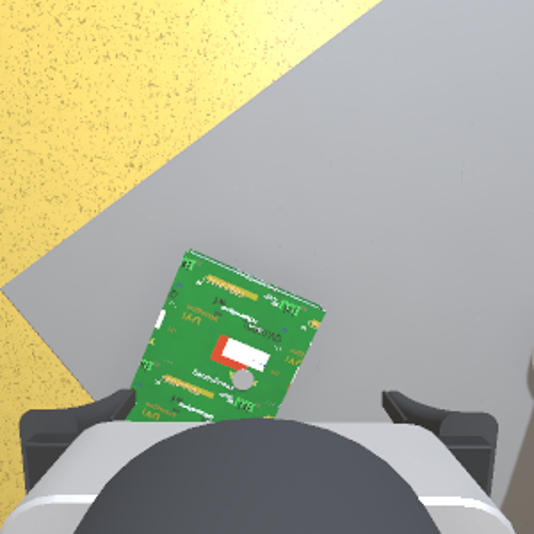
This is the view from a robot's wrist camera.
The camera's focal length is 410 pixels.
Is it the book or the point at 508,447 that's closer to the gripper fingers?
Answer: book
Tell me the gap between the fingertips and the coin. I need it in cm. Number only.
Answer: 20.5
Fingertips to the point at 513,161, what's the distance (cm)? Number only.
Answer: 33.0
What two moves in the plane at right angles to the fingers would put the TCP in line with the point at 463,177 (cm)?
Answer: 17.6 to the right, 10.8 up
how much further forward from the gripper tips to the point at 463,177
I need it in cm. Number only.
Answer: 21.6
